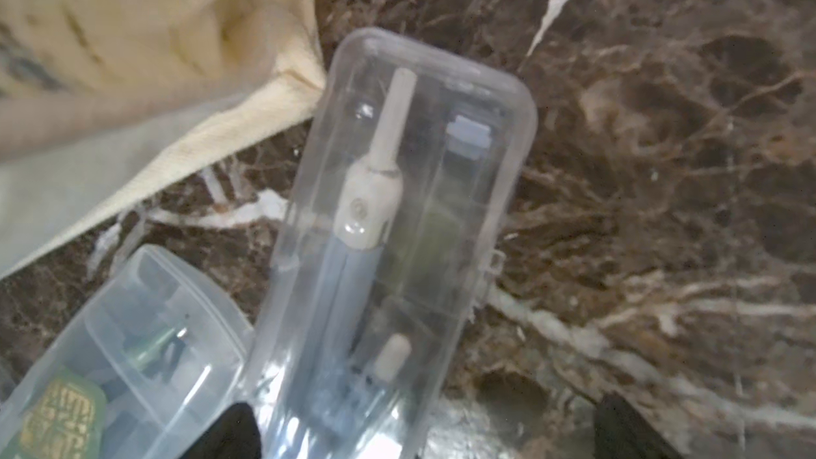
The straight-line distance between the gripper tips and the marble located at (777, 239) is 8.1 cm.
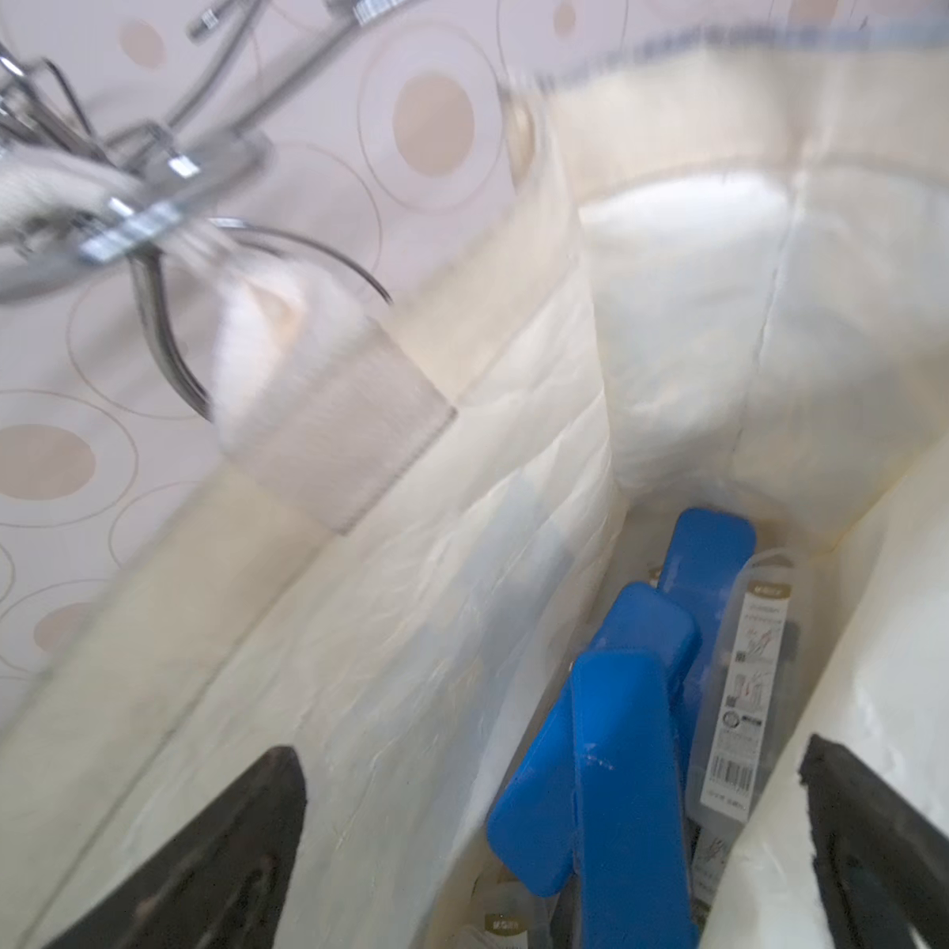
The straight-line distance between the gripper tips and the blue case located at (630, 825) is 19.3 cm.
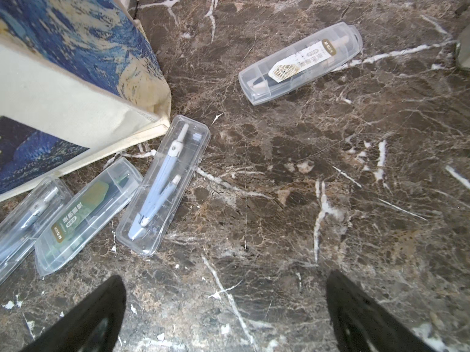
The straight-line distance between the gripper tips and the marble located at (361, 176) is 17.3 cm.
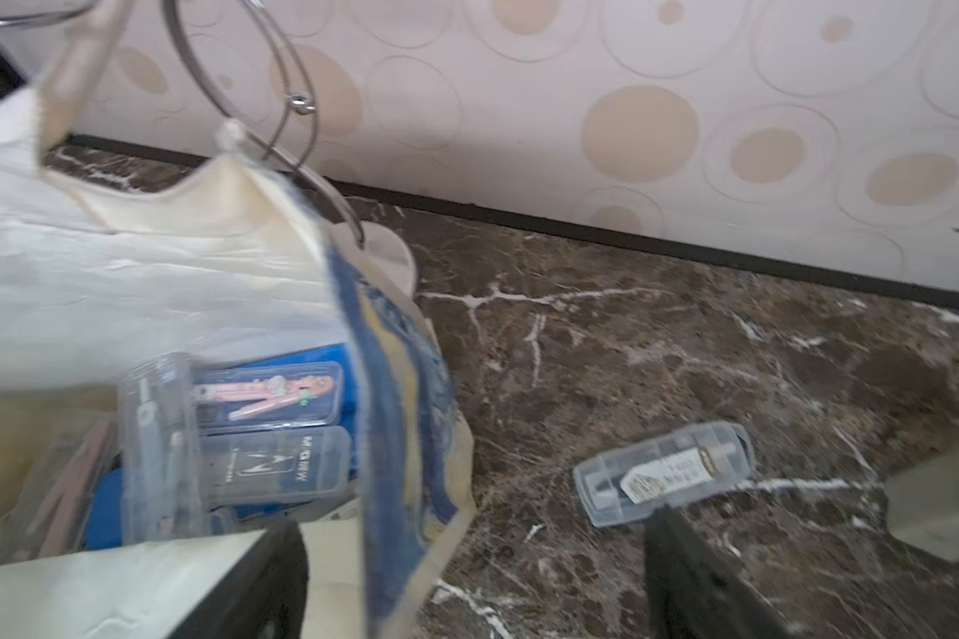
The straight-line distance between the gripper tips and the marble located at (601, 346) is 36.1 cm.
